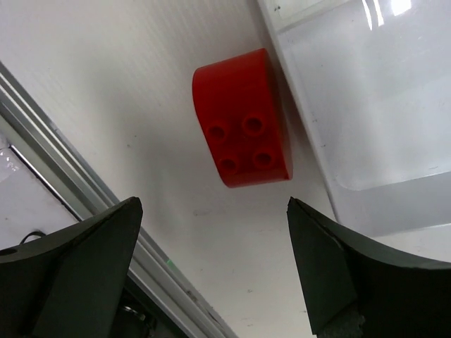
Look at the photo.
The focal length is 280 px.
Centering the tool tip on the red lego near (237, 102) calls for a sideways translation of 1.1cm to the right.
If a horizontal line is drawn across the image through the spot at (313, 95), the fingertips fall below it.
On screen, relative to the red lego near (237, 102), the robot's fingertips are lower.
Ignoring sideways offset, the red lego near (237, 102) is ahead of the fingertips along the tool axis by 1.3cm.
